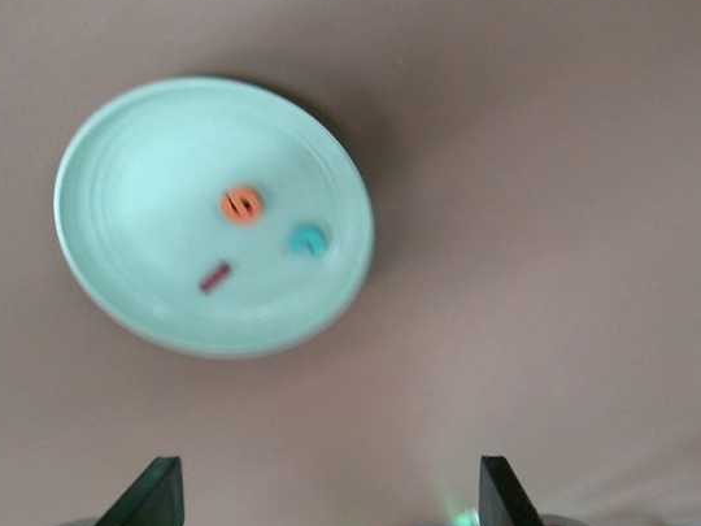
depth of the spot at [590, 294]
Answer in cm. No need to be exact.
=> 42 cm
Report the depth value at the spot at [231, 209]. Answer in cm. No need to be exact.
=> 34 cm
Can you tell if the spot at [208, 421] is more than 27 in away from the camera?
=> no
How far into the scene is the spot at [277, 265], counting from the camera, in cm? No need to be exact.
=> 37 cm
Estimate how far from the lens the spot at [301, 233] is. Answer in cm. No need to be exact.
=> 35 cm
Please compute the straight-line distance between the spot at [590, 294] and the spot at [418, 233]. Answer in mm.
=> 167 mm
